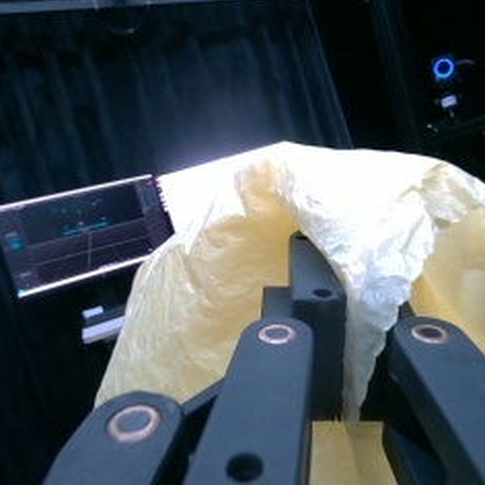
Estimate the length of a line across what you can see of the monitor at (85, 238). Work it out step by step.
Physical span ≈ 34.0 cm
Edges: (73, 191), (95, 276)
Span in the image = √((95 - 73)² + (276 - 191)²) = 88 px
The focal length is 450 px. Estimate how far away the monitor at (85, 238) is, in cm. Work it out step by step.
Distance from the camera = focal length · physical span / span in the image = 450 · 34.0 / 88 = 173.9 cm
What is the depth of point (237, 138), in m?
2.211
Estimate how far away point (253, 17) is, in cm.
231.4
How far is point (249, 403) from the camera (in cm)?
5.8
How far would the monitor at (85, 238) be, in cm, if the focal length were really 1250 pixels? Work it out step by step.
Distance from the camera = focal length · physical span / span in the image = 1250 · 34.0 / 88 = 483.0 cm
